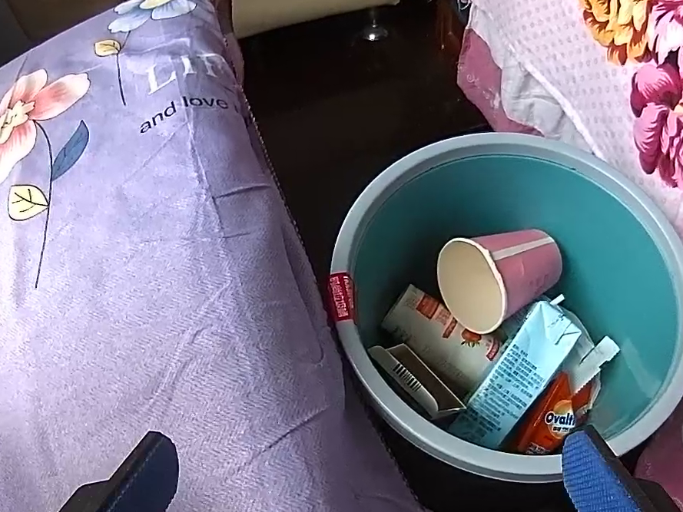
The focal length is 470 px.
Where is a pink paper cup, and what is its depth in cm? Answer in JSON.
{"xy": [500, 272], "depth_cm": 31.8}
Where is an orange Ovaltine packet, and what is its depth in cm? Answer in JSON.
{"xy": [555, 417], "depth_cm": 32.5}
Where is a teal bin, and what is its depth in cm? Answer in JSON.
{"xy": [631, 237], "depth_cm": 30.2}
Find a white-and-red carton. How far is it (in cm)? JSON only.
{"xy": [440, 337], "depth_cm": 36.1}
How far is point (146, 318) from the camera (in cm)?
21.0
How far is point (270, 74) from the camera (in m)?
1.084
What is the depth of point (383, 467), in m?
0.222
